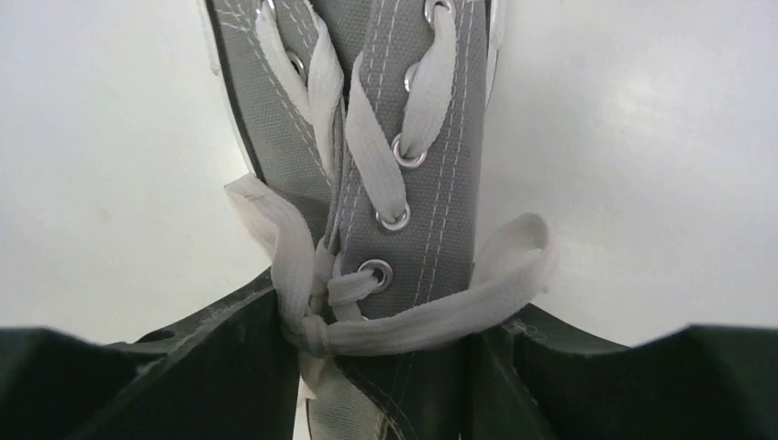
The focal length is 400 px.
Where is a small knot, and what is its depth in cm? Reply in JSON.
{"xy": [315, 325], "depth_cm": 9.7}
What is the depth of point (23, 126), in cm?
15.0
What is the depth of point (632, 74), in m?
0.14
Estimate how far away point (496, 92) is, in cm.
14.1
